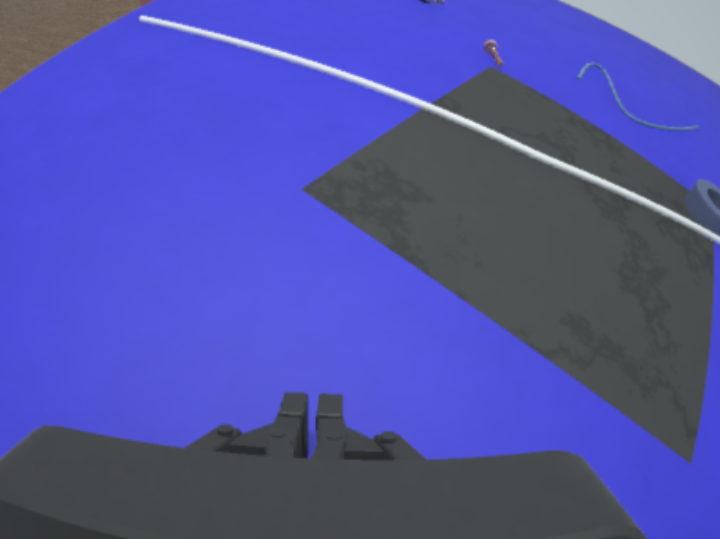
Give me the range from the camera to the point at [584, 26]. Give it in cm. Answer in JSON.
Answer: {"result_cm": 59.6}
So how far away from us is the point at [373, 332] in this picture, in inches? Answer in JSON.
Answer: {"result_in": 7.4}
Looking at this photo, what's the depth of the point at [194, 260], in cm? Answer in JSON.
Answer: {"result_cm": 19.3}
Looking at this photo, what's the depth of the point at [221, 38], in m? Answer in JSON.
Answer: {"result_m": 0.325}
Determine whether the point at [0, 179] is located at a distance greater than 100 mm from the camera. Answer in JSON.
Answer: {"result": true}
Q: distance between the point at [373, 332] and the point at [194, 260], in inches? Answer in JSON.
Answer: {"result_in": 3.4}
